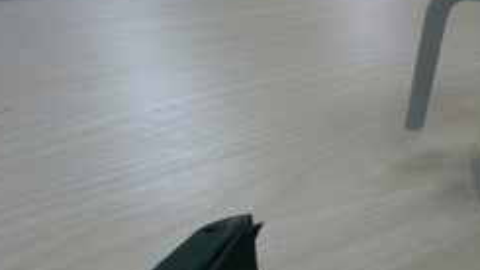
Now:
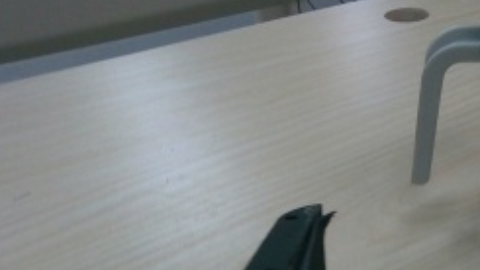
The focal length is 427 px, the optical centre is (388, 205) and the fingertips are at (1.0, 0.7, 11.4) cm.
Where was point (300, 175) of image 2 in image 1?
[294, 116]
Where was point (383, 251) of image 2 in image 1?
[369, 193]
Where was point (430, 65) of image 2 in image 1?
[433, 1]
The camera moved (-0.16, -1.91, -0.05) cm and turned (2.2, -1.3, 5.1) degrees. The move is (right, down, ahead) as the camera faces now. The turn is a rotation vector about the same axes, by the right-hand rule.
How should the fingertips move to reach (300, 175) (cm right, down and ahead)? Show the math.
Same point in image 1: (294, 116)
Lens distortion: small
Corrected for the turn = (294, 116) rotated by (-2.2, 1.3, -5.1) degrees = (298, 142)
Shift in y = 142 - 175 = -33 px
Pixels from centre = 142 - 205 = -63 px
Depth = (focal length * move down - pixels from centre * move ahead) / shift = (427 * (-1.91) - (-63) * (-0.05)) / (-33) = (-815.57 - 3.15) / (-33) = -818.72 / (-33) = 24.8 cm
Right of the camera = (x - centre x) * depth / focal length = (300 - 388) * 24.8 / 427 = -5.1 cm
Down from the camera = (y - centre y) * depth / focal length = (175 - 205) * 24.8 / 427 = -1.7 cm
From the fingertips = (right, down, depth) - fingertips = (-5.1, -1.7, 24.8) - (1.0, 0.7, 11.4) = (-6.1, -2.4, 13.4) cm
Is that point where the fingertips would close? no
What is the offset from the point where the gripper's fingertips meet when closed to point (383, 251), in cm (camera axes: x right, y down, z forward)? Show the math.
Same point in image 1: (369, 193)
Lens distortion: small
Corrected for the turn = (369, 193) rotated by (-2.2, 1.3, -5.1) degrees = (378, 211)
Shift in y = 211 - 251 = -40 px
Pixels from centre = 211 - 205 = 6 px
Depth = (focal length * move down - pixels from centre * move ahead) / shift = (427 * (-1.91) - 6 * (-0.05)) / (-40) = (-815.57 - (-0.3)) / (-40) = -815.27 / (-40) = 20.4 cm
Right of the camera = (x - centre x) * depth / focal length = (383 - 388) * 20.4 / 427 = -0.2 cm
Down from the camera = (y - centre y) * depth / focal length = (251 - 205) * 20.4 / 427 = 2.2 cm
From the fingertips = (right, down, depth) - fingertips = (-0.2, 2.2, 20.4) - (1.0, 0.7, 11.4) = (-1.2, 1.5, 9.0) cm
Is that point where the fingertips would close? no
